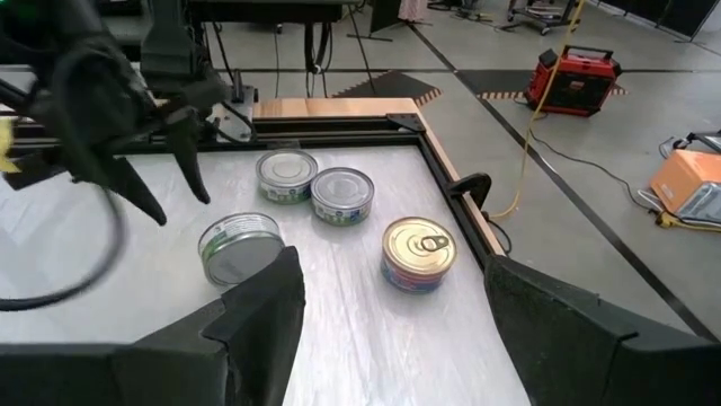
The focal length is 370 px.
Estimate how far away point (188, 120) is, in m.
0.32
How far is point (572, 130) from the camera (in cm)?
253.2
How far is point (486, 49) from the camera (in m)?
3.54
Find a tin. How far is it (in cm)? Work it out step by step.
Pixel: (341, 186)
Edges: (312, 196), (372, 196)
Size in the image = 372 - 312 = 60 px
Real size: about 7.9 cm
Depth = focal length * real size / size in the image = 370 * 7.9 / 60 = 48.7 cm
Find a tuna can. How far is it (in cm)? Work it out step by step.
Pixel: (241, 244)
Edges: (203, 264), (278, 227)
Size in the image = sqrt((278 - 203)^2 + (264 - 227)^2) = 84 px
Real size: about 7.9 cm
Depth = focal length * real size / size in the image = 370 * 7.9 / 84 = 34.8 cm
